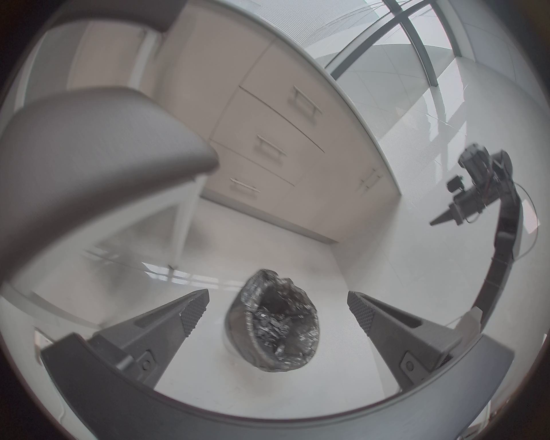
Which would the camera see as farther away: the spot at (345, 240) or the spot at (333, 198)? Answer in a sentence.
My answer is the spot at (345, 240).
Distance, the spot at (263, 288) to the spot at (345, 240)? Tell me briefly.
About 110.6 cm, straight-line.
How much is the distance from the spot at (307, 153) to the spot at (401, 301)? Tell me briefly.
Somewhere around 110.5 cm.
Distance from camera: which is greater, the spot at (307, 153) or the spot at (401, 301)? Answer in a sentence.
It's the spot at (401, 301).
The spot at (310, 154) from the spot at (333, 198), distance? Tell me briefly.
approx 34.1 cm
Depth estimate for the spot at (205, 269), please. Answer in a sentence.
I'd say 53.3 cm.
Depth to the spot at (310, 154), please. Tell me briefly.
Estimated at 63.3 cm.
Tell me how far into the scene the spot at (263, 288) sits, measured from the camera. Answer in a sentence.
I'd estimate 35.4 cm.
